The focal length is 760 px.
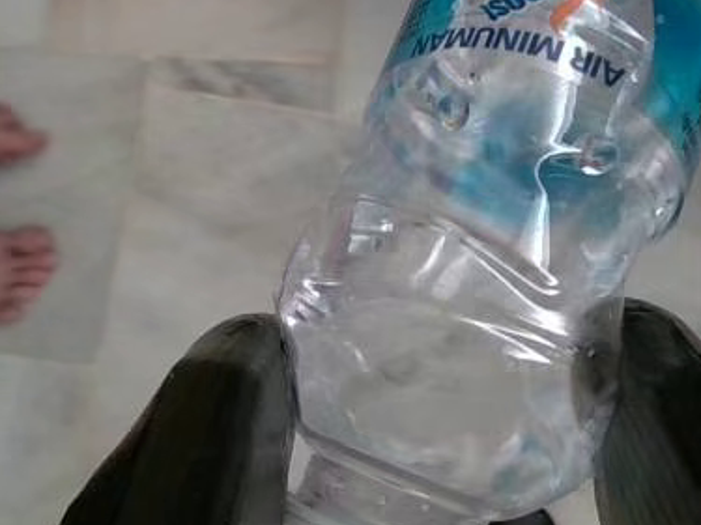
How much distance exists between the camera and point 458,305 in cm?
9.3

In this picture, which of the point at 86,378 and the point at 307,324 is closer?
the point at 307,324

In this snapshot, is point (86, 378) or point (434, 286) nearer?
point (434, 286)

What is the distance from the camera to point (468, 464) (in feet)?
0.30

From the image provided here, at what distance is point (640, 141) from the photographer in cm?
9.5

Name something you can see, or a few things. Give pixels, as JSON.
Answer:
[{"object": "crushed clear plastic bottle", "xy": [539, 191]}]

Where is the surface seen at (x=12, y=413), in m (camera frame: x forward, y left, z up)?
(0.759, 0.336, -0.150)

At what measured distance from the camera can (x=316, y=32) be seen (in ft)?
2.57

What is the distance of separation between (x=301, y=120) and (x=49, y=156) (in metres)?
0.27

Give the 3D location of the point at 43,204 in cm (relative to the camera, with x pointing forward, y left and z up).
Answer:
(79.7, 31.8, 6.1)

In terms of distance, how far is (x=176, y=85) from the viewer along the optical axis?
0.79 metres

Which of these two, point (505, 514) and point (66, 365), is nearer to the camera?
point (505, 514)

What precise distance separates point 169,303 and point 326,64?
11.24 inches

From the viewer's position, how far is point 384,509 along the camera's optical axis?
9.4cm

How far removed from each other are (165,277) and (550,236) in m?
0.69

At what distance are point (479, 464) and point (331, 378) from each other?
0.02m

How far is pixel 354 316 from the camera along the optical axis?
0.320ft

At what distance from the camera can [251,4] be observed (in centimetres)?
80.1
